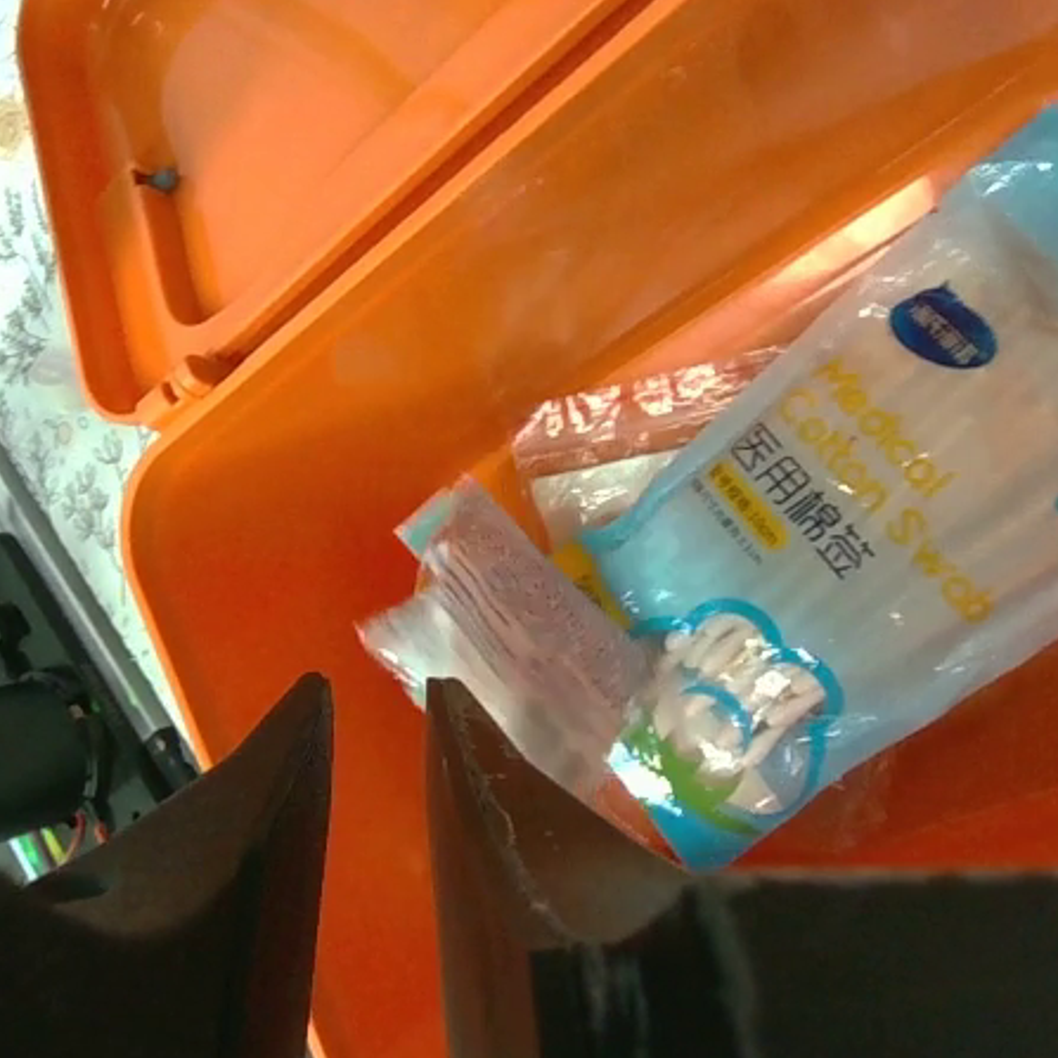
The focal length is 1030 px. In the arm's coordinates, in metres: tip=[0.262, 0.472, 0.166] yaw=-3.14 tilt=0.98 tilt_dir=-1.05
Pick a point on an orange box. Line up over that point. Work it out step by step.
Orange box: pixel (531, 192)
Spot straight below the gripper: (701, 607)
Gap right in the image ~ -0.002 m
Gap up in the image ~ 0.083 m
Image right, in the arm's axes = (cos(yaw), sin(yaw)) = (cos(-3.14), sin(-3.14)) = (-1.000, -0.002)
Image up, in the arm's axes = (-sin(yaw), cos(yaw)) = (0.002, -1.000)
Move = gap right * image right + gap up * image up = -0.002 * (-1.000, -0.002) + 0.083 * (0.002, -1.000) = (0.002, -0.083) m
New position = tip + move = (0.262, 0.472) + (0.002, -0.083) = (0.264, 0.389) m
Distance to move = sqrt(0.002**2 + (-0.083)**2) = 0.083 m
Lined up already (within 0.02 m)? 0.083 >= 0.02, so no
